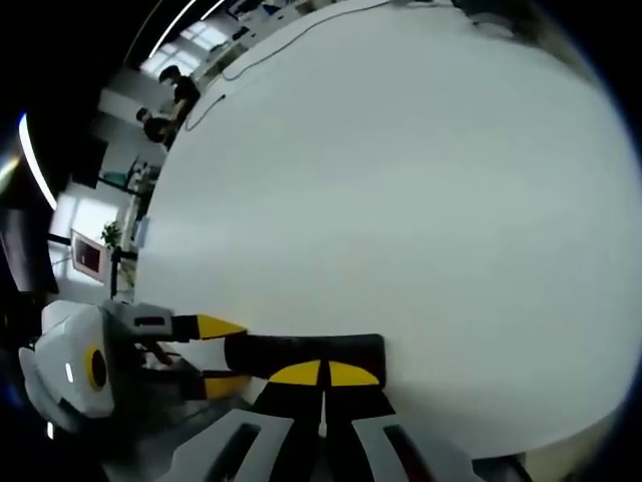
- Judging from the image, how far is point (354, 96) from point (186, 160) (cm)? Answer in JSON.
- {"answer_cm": 47.0}
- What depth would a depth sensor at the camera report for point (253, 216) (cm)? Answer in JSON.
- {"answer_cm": 20.8}
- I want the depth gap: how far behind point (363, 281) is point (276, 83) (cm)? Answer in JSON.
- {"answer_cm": 13.4}
